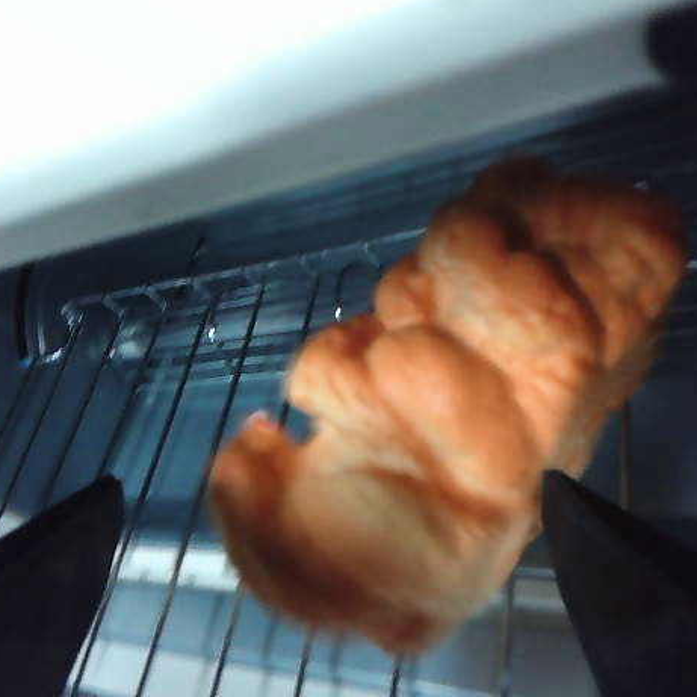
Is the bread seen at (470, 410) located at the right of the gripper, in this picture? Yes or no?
Yes.

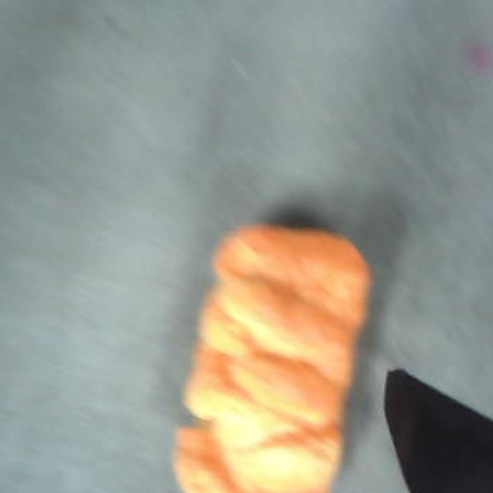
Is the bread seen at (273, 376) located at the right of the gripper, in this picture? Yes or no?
Yes.

